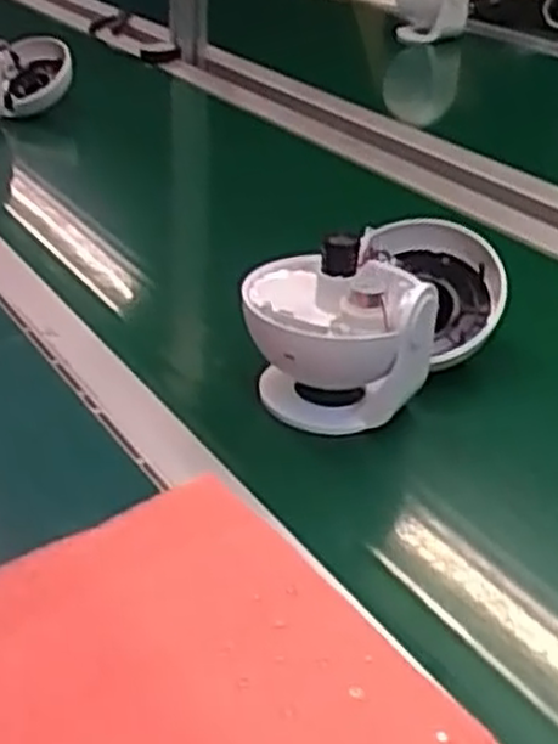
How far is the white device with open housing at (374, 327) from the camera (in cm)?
66.0
